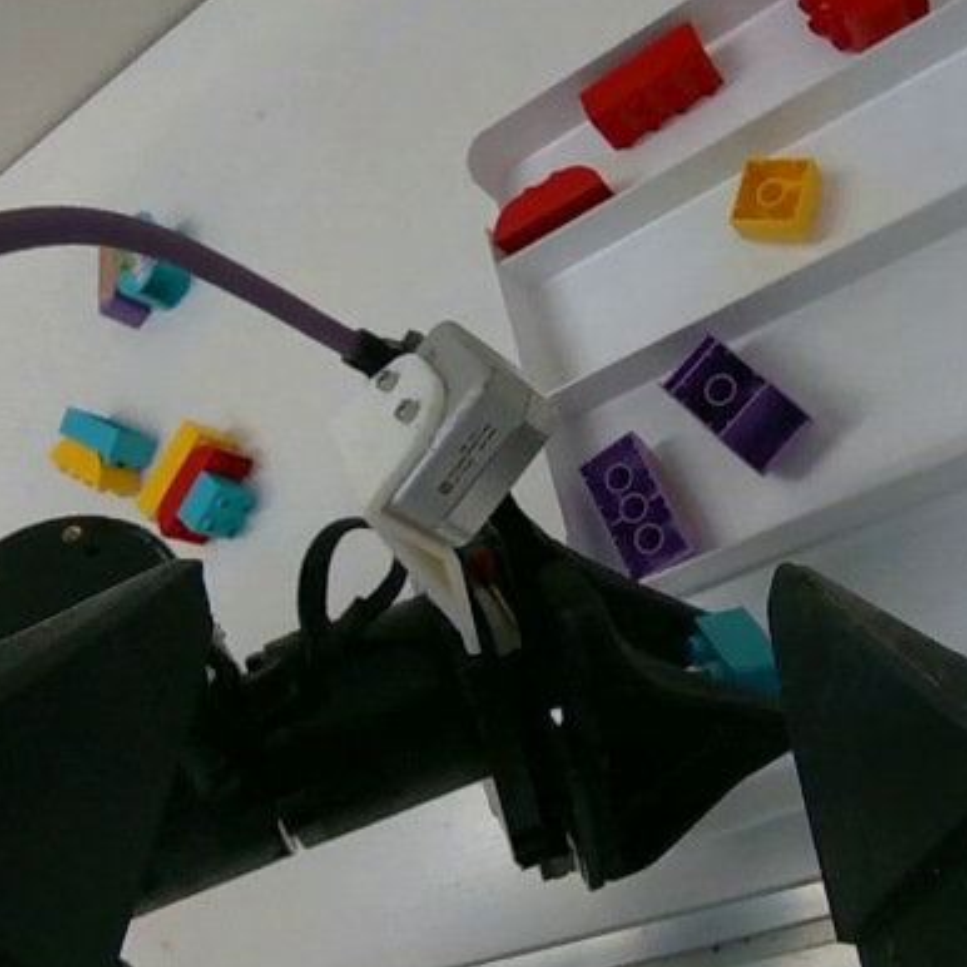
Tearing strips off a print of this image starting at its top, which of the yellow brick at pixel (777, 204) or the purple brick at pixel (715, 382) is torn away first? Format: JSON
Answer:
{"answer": "the yellow brick"}
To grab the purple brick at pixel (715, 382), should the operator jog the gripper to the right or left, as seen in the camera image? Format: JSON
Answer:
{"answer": "right"}
